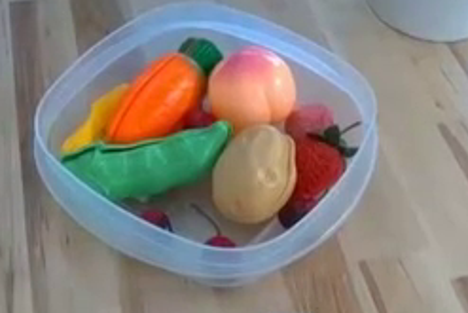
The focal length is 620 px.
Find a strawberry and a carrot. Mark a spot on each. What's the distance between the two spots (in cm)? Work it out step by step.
Strawberry: pixel (323, 150), depth ≈ 35.4 cm
Carrot: pixel (165, 90), depth ≈ 36.2 cm
Gap across the image ≈ 9.9 cm
Depth gap = 36.2 - 35.4 = 0.8 cm
Distance = √(gap across the image² + depth gap²) = √(9.9² + 0.8²) = 9.9 cm
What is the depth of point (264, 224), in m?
0.361
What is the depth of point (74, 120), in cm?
38.0
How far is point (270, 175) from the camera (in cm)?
33.8
